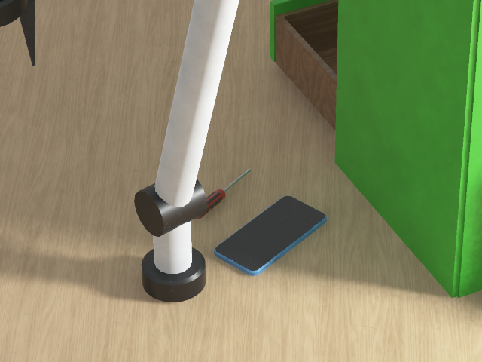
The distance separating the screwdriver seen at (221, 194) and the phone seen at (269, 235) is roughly 0.10m.
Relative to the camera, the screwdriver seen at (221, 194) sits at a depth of 2.55m.
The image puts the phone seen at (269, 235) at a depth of 2.49m.
